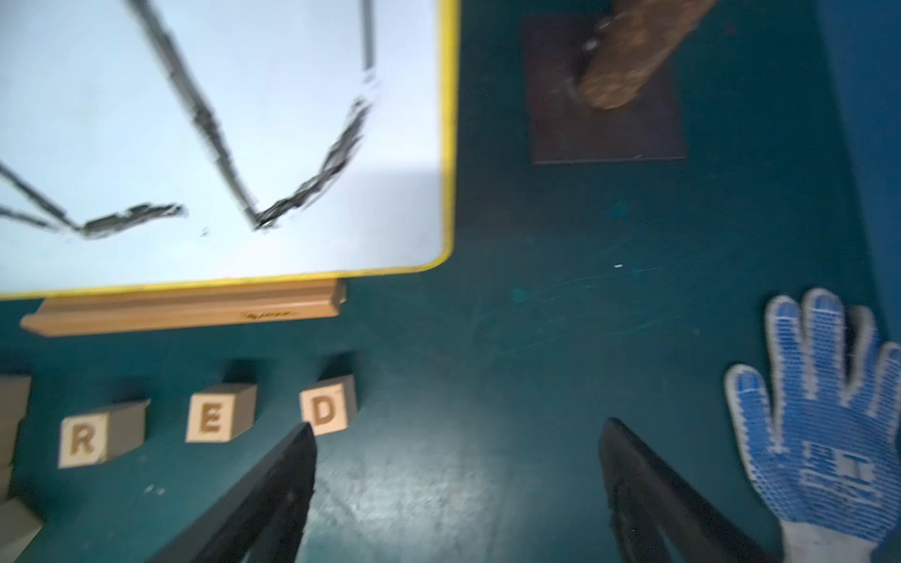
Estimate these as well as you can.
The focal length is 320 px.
Question: How far must I translate sideways so my jaws align with the wooden stand at (289, 300)?
Answer: 0.108 metres to the left

Question: Sideways, where's the blue glove at (818, 452) compared to the fingertips?
Answer: 0.311 metres to the right

Question: by how far is the blue glove at (818, 452) above or below the gripper axis in the wrist cam image
Answer: 0.158 metres down

